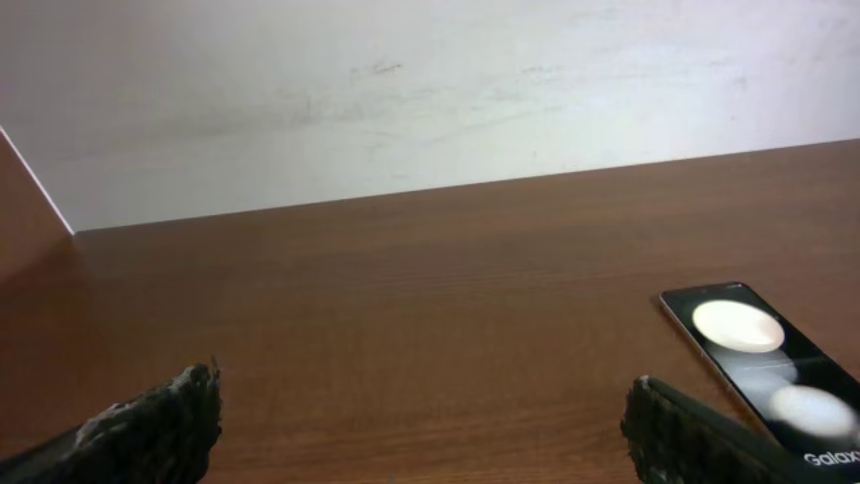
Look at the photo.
### Measure how far the phone is from the gripper's fingertips.
A) 295.9 centimeters B) 30.2 centimeters C) 64.6 centimeters D) 138.3 centimeters
B) 30.2 centimeters

